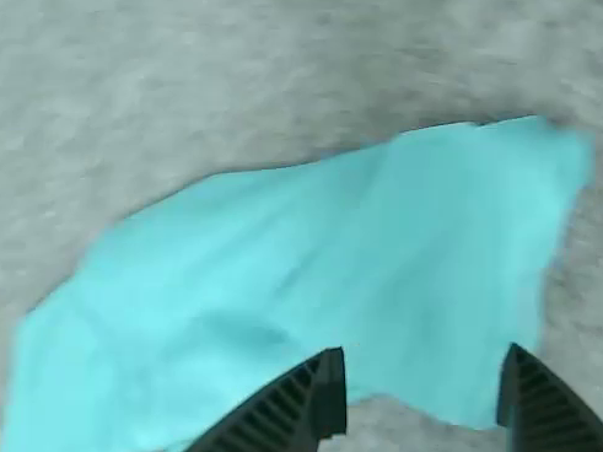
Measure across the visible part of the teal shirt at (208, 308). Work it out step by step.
Real size ≈ 28.6 cm
Endpoints: (18, 332), (547, 266)
Apparent size = √((547 − 18)² + (332 − 266)²) = 533 px
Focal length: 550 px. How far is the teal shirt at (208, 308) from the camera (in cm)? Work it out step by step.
Depth = focal length × real size / apparent size = 550 × 28.6 / 533 = 29.5 cm
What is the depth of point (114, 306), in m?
0.291
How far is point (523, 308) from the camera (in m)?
0.265
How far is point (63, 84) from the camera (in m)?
0.316
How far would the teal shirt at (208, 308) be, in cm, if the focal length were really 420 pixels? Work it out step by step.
Depth = focal length × real size / apparent size = 420 × 28.6 / 533 = 22.5 cm
